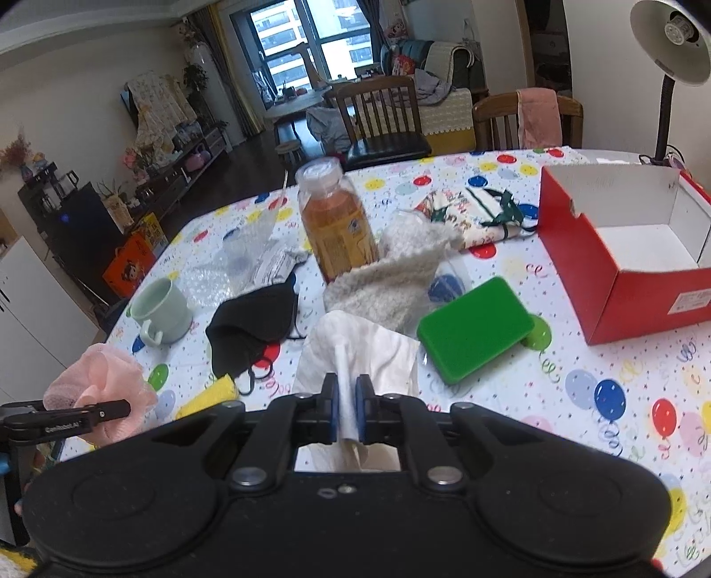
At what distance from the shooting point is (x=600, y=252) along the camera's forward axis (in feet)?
0.766

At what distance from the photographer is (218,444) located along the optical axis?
0.074 meters

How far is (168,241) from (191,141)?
5.521 feet

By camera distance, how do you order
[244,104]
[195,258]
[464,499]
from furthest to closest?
[244,104], [195,258], [464,499]

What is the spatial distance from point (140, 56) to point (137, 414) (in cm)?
438.6

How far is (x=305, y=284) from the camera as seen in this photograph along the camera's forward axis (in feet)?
1.517

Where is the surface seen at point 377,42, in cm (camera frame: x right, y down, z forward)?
(39.5, -353.2, 347.0)

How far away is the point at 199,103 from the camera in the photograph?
3.498 meters

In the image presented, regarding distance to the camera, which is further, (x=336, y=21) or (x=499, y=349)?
(x=336, y=21)

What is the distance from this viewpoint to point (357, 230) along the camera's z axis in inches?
12.27

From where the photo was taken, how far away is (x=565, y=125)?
88.1 cm

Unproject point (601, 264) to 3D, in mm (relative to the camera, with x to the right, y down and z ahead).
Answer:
(229, -35, 235)

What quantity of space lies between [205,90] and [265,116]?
1.510 m

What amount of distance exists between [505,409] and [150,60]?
183.21 inches

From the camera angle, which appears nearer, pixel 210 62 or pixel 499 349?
pixel 499 349

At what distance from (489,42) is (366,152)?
1082mm

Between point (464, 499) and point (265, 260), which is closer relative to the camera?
point (464, 499)

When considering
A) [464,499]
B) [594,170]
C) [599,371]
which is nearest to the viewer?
[464,499]

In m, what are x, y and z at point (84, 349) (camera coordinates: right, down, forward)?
(-1.722, 0.303, 1.638)

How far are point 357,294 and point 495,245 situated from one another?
0.712ft

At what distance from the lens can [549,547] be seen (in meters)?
0.035

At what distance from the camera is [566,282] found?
32.5 cm

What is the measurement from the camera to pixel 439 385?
303mm
